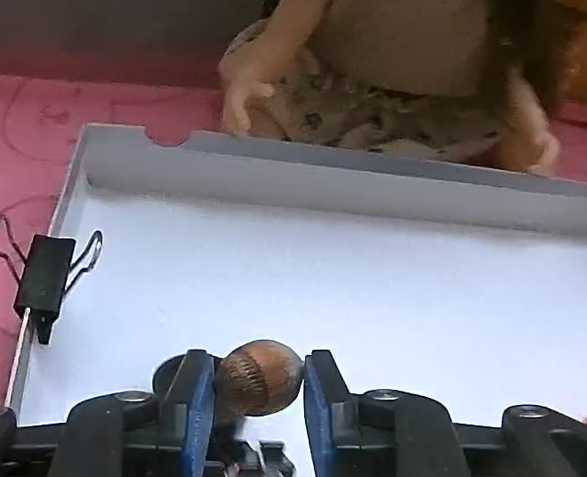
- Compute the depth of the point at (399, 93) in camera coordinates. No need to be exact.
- 354 millimetres
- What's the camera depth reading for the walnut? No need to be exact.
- 151 millimetres
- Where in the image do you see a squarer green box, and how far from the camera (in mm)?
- not in view
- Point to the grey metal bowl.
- grey metal bowl not visible
